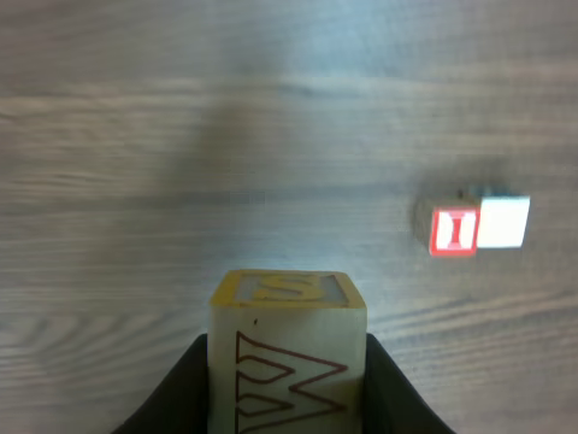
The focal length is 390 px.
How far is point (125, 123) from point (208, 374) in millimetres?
214

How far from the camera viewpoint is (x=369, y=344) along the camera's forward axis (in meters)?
0.09

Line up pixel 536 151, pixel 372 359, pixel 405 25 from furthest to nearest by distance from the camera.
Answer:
pixel 536 151 → pixel 405 25 → pixel 372 359

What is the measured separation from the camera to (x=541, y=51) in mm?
245

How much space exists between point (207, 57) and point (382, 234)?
16.5 cm

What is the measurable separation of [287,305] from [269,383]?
0.02m

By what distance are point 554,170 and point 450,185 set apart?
0.233 feet

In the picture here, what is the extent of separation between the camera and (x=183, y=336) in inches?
11.76

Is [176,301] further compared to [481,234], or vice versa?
[176,301]

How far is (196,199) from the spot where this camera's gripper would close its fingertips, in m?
0.19

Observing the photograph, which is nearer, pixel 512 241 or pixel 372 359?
pixel 372 359

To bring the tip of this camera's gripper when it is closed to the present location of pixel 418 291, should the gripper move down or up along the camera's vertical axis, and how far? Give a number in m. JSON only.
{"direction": "down", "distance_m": 0.021}

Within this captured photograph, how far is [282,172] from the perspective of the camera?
0.862 ft

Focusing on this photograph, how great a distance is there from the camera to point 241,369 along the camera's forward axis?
0.250 ft

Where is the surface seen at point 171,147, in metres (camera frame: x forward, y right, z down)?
(0.255, -0.077, -0.045)

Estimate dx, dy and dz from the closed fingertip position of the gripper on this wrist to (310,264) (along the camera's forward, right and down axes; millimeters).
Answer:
(189, 18, 0)

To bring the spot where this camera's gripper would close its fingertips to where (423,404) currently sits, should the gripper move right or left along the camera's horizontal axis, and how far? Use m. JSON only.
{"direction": "right", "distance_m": 0.025}

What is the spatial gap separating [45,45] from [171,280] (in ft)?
0.56

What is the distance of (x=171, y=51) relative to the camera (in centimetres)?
23.8

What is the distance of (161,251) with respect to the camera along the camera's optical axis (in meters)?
0.28

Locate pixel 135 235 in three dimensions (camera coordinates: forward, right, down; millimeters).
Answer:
(273, -108, 13)

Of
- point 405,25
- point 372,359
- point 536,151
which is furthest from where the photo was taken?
point 536,151

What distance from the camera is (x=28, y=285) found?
0.28 m

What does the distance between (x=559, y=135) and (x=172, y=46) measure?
0.842 feet

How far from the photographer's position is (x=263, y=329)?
0.07 meters

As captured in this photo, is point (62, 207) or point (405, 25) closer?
point (405, 25)

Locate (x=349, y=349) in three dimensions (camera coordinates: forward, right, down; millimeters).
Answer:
(77, 12, 26)
